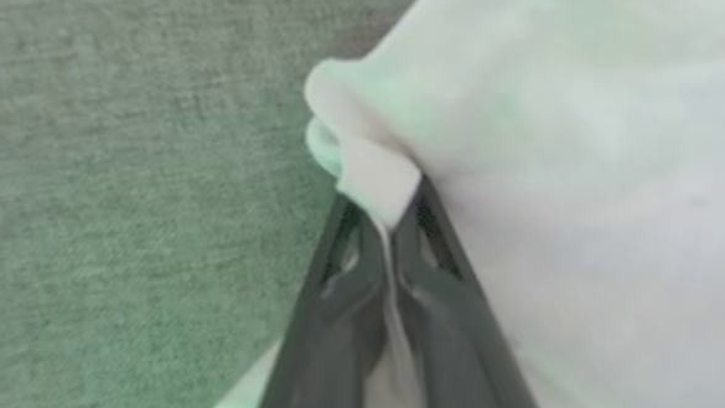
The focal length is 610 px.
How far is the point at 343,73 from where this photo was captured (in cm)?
8.1

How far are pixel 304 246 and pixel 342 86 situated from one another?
0.079 feet

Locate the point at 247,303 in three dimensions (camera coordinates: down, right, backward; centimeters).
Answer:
(1.4, -1.7, -9.5)

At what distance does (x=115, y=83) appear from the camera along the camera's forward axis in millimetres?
85

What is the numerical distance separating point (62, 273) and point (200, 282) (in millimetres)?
21

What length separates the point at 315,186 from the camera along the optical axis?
0.087 meters

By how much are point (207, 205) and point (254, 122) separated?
0.047 feet

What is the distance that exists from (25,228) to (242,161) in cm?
3.5

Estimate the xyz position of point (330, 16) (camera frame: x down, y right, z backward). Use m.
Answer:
(-0.025, -0.004, -0.078)

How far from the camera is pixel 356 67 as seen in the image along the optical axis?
8.1cm

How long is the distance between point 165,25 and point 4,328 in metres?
0.056

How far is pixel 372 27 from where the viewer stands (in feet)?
0.257

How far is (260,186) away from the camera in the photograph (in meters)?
0.088

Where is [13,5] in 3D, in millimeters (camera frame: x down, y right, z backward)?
(-27, -48, -83)

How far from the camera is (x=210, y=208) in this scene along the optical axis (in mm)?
90

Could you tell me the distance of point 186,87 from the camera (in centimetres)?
8.4

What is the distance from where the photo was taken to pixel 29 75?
86 millimetres
